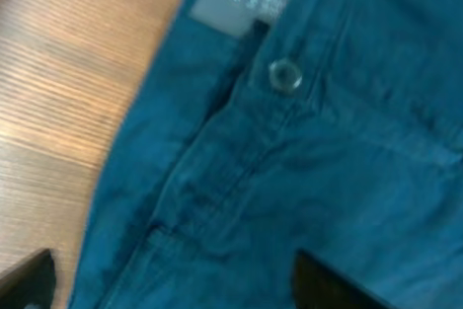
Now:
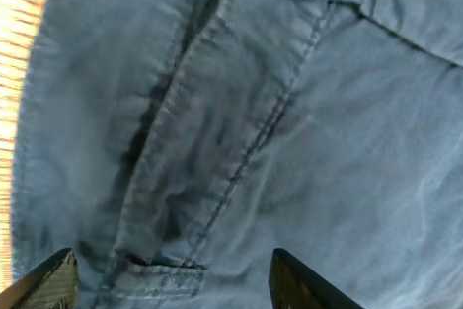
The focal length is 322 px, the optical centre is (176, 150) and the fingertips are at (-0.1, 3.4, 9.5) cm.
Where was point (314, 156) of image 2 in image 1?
[282, 190]
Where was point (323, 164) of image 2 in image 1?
[288, 196]
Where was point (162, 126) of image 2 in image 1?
[186, 160]
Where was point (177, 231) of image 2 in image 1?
[187, 219]
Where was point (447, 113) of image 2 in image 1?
[385, 173]
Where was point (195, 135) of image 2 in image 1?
[205, 167]
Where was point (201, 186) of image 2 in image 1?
[206, 196]
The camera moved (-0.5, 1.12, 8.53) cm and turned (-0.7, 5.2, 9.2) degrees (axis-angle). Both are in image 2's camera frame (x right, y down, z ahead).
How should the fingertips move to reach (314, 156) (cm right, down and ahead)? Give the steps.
Match in image 1: (282, 190)
Lens distortion: small
Without the rotation = (282, 190) rotated by (0.7, -5.2, -9.2) degrees = (255, 170)
Shift in x = 255 - 314 = -59 px
Pixels from centre = 255 - 176 = 79 px
Depth = (focal length · move right - pixels from centre · move ahead) / shift = (322 · (-0.5) - 79 · 8.53) / (-59) = (-161 - 673.87) / (-59) = -834.87 / (-59) = 14.2 cm
Right of the camera = (x - centre x) · depth / focal length = (314 - 176) · 14.2 / 322 = 6.1 cm
Down from the camera = (y - centre y) · depth / focal length = (156 - 150) · 14.2 / 322 = 0.3 cm
From the fingertips = (right, down, depth) - fingertips = (6.1, 0.3, 14.2) - (-0.1, 3.4, 9.5) = (6.2, -3.1, 4.7) cm
If I closed now, would that point be between the fingertips? no
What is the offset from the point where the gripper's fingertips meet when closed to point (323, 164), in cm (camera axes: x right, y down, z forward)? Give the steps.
Match in image 1: (288, 196)
Lens distortion: small
Without the rotation = (288, 196) rotated by (0.7, -5.2, -9.2) degrees = (262, 175)
Shift in x = 262 - 323 = -61 px
Pixels from centre = 262 - 176 = 86 px
Depth = (focal length · move right - pixels from centre · move ahead) / shift = (322 · (-0.5) - 86 · 8.53) / (-61) = (-161 - 733.58) / (-61) = -894.58 / (-61) = 14.7 cm
Right of the camera = (x - centre x) · depth / focal length = (323 - 176) · 14.7 / 322 = 6.7 cm
Down from the camera = (y - centre y) · depth / focal length = (164 - 150) · 14.7 / 322 = 0.6 cm
From the fingertips = (right, down, depth) - fingertips = (6.7, 0.6, 14.7) - (-0.1, 3.4, 9.5) = (6.8, -2.8, 5.2) cm
If I closed now, would that point be between the fingertips? no
